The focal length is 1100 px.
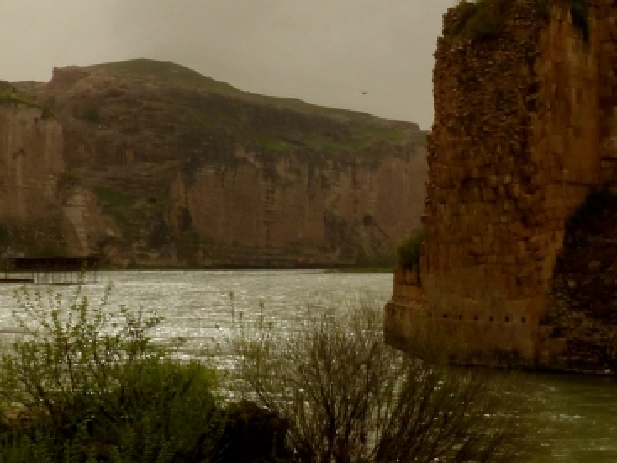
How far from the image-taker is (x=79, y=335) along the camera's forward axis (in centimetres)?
753

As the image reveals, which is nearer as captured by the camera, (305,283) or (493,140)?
(493,140)

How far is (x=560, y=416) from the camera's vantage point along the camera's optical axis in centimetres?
1225

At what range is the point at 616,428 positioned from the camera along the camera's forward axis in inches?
456

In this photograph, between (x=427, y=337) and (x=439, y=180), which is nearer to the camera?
(x=427, y=337)

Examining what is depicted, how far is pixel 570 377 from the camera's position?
1592 centimetres

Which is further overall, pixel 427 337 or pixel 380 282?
pixel 380 282

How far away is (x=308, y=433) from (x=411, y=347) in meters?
1.00

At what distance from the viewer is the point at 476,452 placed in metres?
7.70

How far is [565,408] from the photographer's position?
1291 cm

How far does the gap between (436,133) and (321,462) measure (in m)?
11.5

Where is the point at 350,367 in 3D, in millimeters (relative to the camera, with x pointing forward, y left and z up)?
(7828, -306, -972)

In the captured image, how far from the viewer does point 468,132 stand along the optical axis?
17.2 metres

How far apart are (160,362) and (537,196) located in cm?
1007

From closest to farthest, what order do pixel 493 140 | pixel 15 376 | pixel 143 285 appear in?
pixel 15 376
pixel 493 140
pixel 143 285

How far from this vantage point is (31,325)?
24864mm

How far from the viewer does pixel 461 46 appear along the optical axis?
1751 centimetres

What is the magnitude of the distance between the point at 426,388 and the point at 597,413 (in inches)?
219

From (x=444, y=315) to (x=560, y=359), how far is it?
2.16m

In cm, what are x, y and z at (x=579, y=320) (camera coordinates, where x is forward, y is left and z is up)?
(1640, -411, -135)

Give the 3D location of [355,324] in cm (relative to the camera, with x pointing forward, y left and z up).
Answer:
(841, -37, -71)

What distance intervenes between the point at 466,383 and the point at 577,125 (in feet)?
32.9

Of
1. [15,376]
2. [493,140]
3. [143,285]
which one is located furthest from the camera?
[143,285]
